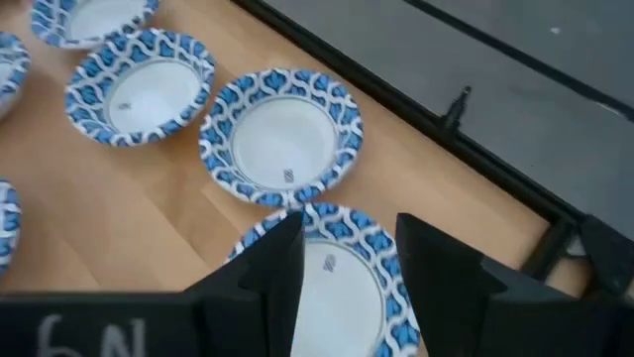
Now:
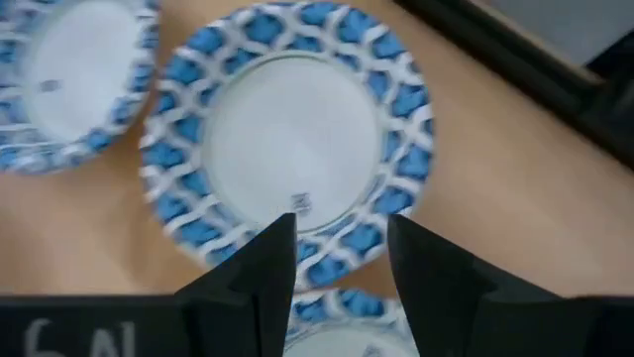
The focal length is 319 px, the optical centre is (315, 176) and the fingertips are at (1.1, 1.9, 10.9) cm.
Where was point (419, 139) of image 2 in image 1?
[355, 131]
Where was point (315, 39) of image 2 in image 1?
[302, 88]
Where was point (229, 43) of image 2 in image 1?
[254, 85]
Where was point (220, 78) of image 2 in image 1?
[246, 104]
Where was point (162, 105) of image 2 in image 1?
[213, 111]
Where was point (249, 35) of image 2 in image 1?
[266, 83]
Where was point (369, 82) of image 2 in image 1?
[330, 110]
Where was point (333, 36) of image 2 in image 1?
[312, 86]
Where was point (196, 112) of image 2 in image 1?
[230, 120]
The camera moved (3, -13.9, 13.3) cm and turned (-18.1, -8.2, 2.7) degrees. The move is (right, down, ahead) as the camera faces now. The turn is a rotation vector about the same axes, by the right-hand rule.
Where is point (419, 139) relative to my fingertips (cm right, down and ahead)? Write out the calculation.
In image 1: (355, 131)
Lens distortion: small
Corrected for the turn = (355, 131) rotated by (18.1, 8.2, -2.7) degrees = (405, 13)
Disparity in y = 13 - 139 = -126 px
Pixels from centre = 13 - 176 = -163 px
Depth = (focal length * move down - pixels from centre * move ahead) / disparity = (319 * (-13.9) - (-163) * 13.3) / (-126) = (-4434.1 - (-2167.9)) / (-126) = -2266.2 / (-126) = 18.0 cm
Right of the camera = (x - centre x) * depth / focal length = (419 - 315) * 18.0 / 319 = 5.9 cm
Down from the camera = (y - centre y) * depth / focal length = (139 - 176) * 18.0 / 319 = -2.1 cm
Offset = (right, down, depth) - fingertips = (5.9, -2.1, 18.0) - (1.1, 1.9, 10.9) = (4.8, -4.0, 7.1) cm
Between the fingers? no
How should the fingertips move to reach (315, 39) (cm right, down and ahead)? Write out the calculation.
In image 1: (302, 88)
Lens distortion: small
Corrected for the turn = (302, 88) rotated by (18.1, 8.2, -2.7) degrees = (342, -36)
Disparity in y = -36 - 39 = -75 px
Pixels from centre = -36 - 176 = -212 px
Depth = (focal length * move down - pixels from centre * move ahead) / disparity = (319 * (-13.9) - (-212) * 13.3) / (-75) = (-4434.1 - (-2819.6)) / (-75) = -1614.5 / (-75) = 21.5 cm
Right of the camera = (x - centre x) * depth / focal length = (315 - 315) * 21.5 / 319 = 0.0 cm
Down from the camera = (y - centre y) * depth / focal length = (39 - 176) * 21.5 / 319 = -9.2 cm
Offset = (right, down, depth) - fingertips = (0.0, -9.2, 21.5) - (1.1, 1.9, 10.9) = (-1.1, -11.1, 10.6) cm
Between the fingers? no
